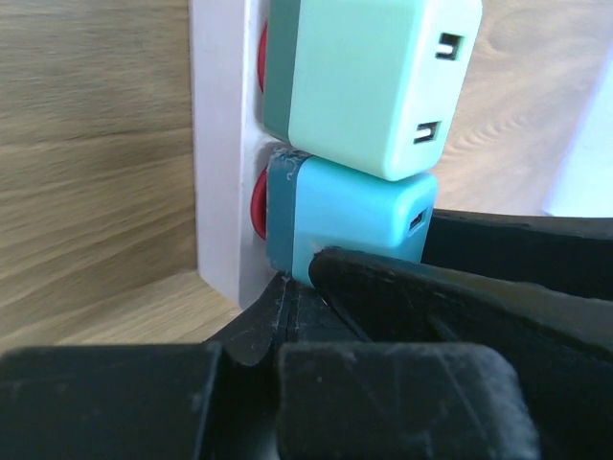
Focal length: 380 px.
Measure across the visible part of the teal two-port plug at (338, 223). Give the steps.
Real size ≈ 4.6 cm
Edges: (267, 212), (425, 238)
Size in pixels = √((425 - 267)² + (238 - 212)²) = 160 px
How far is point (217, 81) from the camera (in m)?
0.100
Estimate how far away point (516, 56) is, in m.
0.257
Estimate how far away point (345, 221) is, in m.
0.097
